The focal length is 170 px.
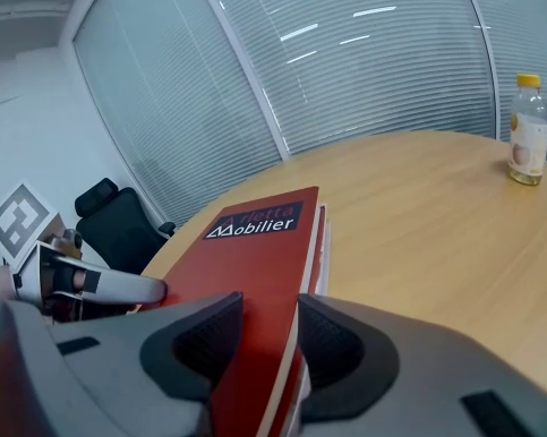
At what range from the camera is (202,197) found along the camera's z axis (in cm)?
101.9

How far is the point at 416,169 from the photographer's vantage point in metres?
0.280

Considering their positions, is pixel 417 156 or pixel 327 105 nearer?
pixel 417 156

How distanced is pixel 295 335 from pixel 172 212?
1.318 metres

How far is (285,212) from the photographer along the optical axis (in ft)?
0.564

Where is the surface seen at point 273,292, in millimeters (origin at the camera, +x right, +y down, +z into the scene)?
(0, 54, 120)

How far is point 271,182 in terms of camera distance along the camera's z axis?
0.539 meters

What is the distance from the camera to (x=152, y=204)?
1.150 metres

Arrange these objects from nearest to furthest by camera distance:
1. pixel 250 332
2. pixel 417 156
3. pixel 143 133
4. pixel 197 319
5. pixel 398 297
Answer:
1. pixel 197 319
2. pixel 250 332
3. pixel 398 297
4. pixel 417 156
5. pixel 143 133

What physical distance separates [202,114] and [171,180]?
49.9cm

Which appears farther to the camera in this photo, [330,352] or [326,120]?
[326,120]

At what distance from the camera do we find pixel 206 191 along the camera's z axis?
986 millimetres

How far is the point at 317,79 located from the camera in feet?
1.792

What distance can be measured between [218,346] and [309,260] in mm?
86

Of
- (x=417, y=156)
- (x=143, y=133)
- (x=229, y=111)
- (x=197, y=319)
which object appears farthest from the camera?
(x=143, y=133)

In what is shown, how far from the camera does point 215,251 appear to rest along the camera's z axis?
16.0 centimetres

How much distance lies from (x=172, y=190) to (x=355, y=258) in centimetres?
118.0

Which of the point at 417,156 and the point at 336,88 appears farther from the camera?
the point at 336,88

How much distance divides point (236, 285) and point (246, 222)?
0.074m

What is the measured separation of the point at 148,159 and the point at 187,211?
44.7cm

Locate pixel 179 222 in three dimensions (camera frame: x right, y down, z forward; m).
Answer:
(-0.728, 0.038, 1.213)

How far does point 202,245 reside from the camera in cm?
17.8

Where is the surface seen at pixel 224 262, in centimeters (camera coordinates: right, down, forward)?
(-4.4, 4.0, 14.9)
